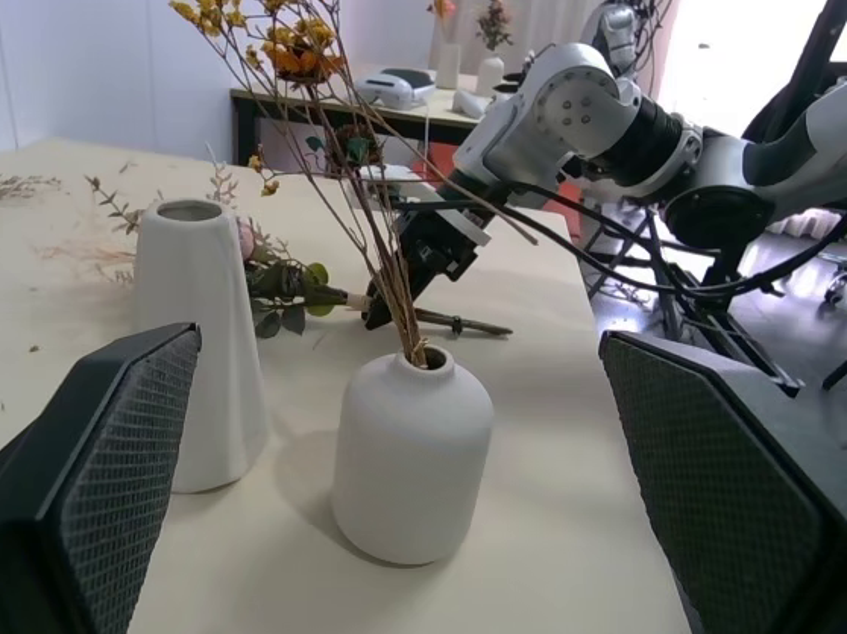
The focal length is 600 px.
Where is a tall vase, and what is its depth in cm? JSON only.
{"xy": [190, 279], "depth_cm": 26.2}
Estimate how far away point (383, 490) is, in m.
0.257
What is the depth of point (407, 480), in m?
0.251
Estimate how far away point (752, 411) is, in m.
0.067
